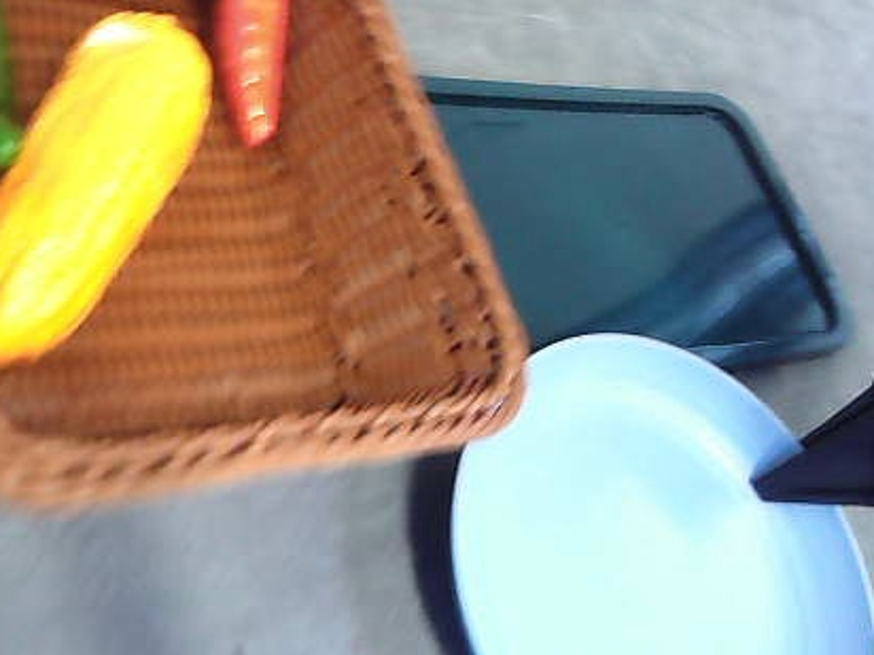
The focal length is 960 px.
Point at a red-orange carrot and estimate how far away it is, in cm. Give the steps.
Position in the image: (255, 83)
Endpoints: (217, 54), (285, 54)
Apparent span = 285 - 217 = 68 px
Physical span ~ 2.6 cm
Distance = focal length * physical span / apparent span = 960 * 2.6 / 68 = 36.7 cm
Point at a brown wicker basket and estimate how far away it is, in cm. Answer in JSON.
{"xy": [308, 312], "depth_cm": 36.6}
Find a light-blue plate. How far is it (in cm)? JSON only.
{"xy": [618, 550], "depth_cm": 39.3}
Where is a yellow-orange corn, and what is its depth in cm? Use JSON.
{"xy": [115, 132], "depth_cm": 29.6}
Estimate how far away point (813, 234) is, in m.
0.539
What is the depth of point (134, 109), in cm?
30.2
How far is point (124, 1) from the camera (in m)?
0.386
